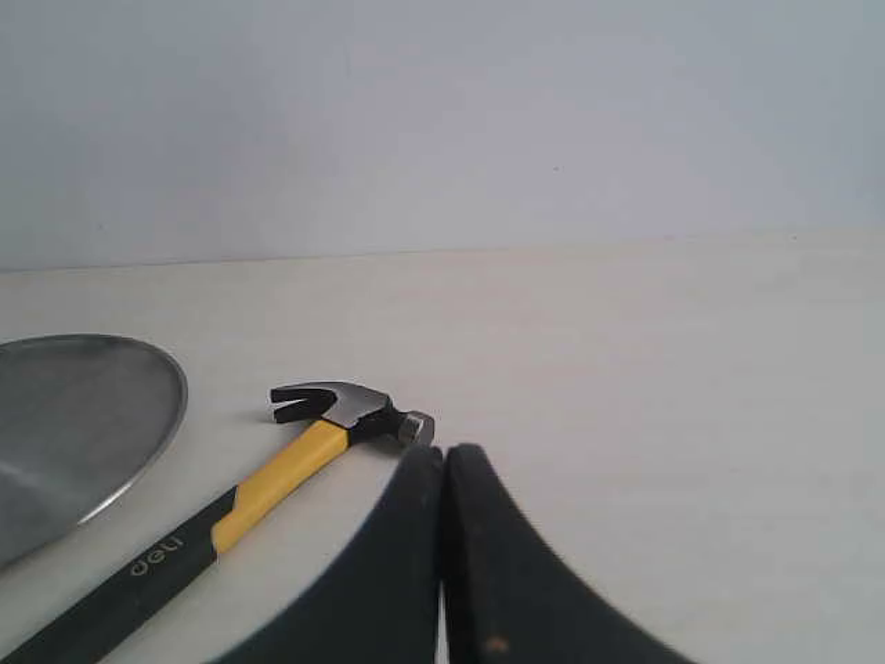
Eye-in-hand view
If the gripper slid straight sideways into the hammer at (264, 487), which side of the hammer at (264, 487), as the camera sees it, would not take the hit, left or right?
Answer: left
To push the hammer at (264, 487) off the farther of the photo's left and right edges, which side of it do I poke, left or right?
Answer: left
